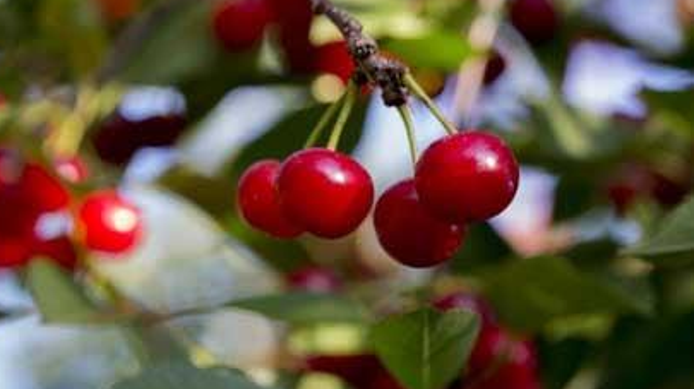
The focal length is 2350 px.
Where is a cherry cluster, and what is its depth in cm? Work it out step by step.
Location: (400, 211)
Edge pixels: (239, 204), (516, 187)
Size in pixels = √((516 - 239)² + (204 - 187)²) = 278 px
Real size ≈ 5.5 cm
Distance = focal length × real size / size in pixels = 2350 × 5.5 / 278 = 46.5 cm
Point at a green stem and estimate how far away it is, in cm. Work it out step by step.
Location: (343, 117)
Edge pixels: (331, 148), (355, 86)
Size in pixels = √((355 - 331)² + (148 - 86)²) = 66 px
Real size ≈ 1.3 cm
Distance = focal length × real size / size in pixels = 2350 × 1.3 / 66 = 46.3 cm
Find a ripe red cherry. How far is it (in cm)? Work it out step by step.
Location: (466, 177)
Edge pixels: (417, 187), (516, 167)
Size in pixels = √((516 - 417)² + (187 - 167)²) = 101 px
Real size ≈ 1.9 cm
Distance = focal length × real size / size in pixels = 2350 × 1.9 / 101 = 44.2 cm
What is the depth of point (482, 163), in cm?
44.5
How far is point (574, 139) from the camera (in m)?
0.675
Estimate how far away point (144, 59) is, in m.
0.674
